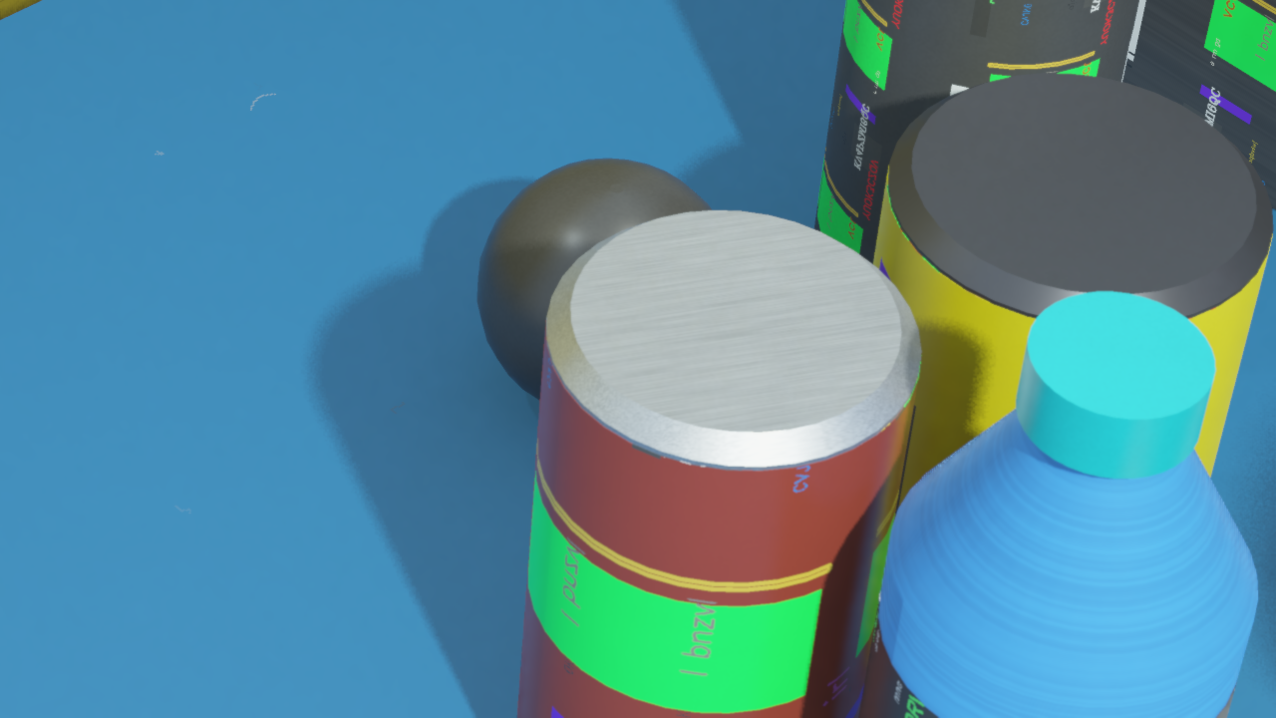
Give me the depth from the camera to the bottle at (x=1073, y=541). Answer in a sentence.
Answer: As far as I can tell, the bottle at (x=1073, y=541) is 54.9 cm from the camera.
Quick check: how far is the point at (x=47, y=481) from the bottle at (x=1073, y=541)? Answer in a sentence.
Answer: A string stretched from the point at (x=47, y=481) to the bottle at (x=1073, y=541) would measure 26.5 cm.
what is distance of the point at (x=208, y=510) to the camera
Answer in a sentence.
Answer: The point at (x=208, y=510) lies at roughly 72.5 cm from the camera.
